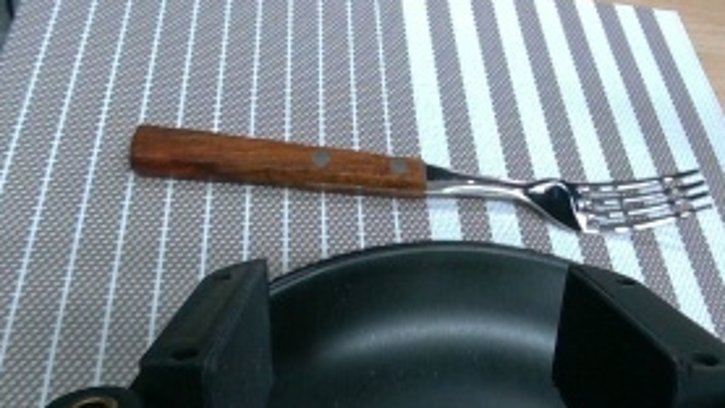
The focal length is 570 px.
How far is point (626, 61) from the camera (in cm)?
26.5
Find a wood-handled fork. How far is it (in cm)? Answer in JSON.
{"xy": [176, 153], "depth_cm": 18.3}
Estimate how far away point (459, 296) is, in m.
0.167
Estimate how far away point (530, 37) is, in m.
0.261
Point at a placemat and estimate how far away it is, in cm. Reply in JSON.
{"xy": [493, 79], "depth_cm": 24.2}
